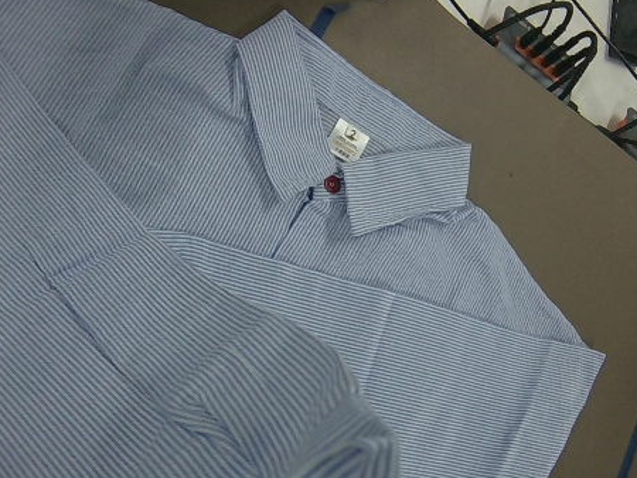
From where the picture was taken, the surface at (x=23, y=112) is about 0.371 metres away.
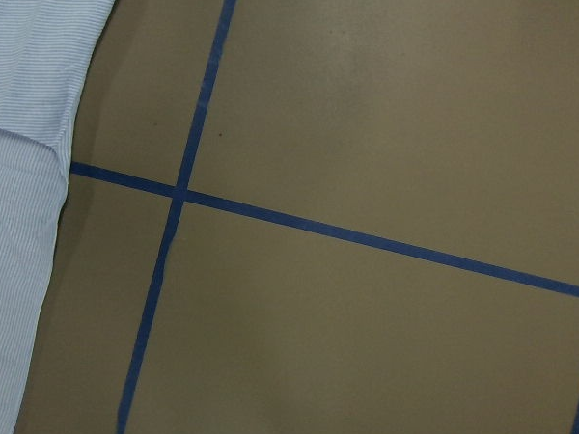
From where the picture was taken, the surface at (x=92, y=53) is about 0.364 metres away.
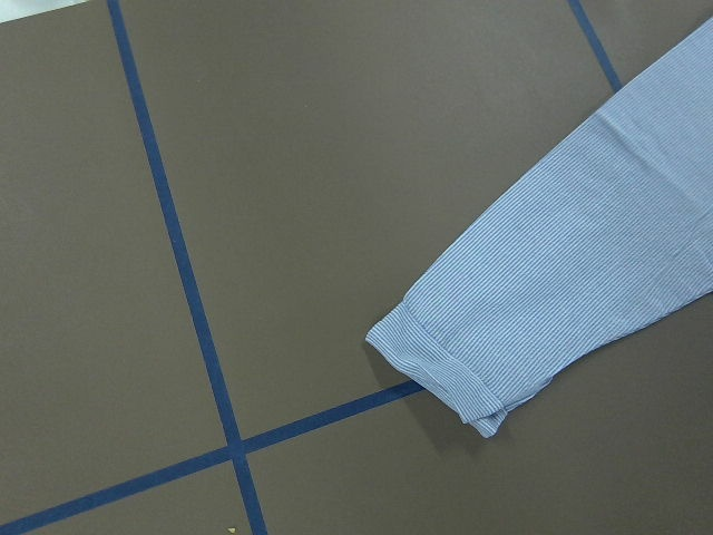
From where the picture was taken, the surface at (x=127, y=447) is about 0.365 metres away.
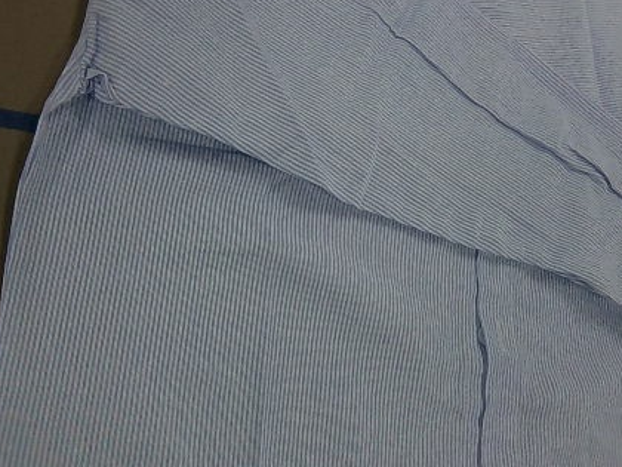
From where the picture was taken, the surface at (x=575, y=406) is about 0.429 metres away.
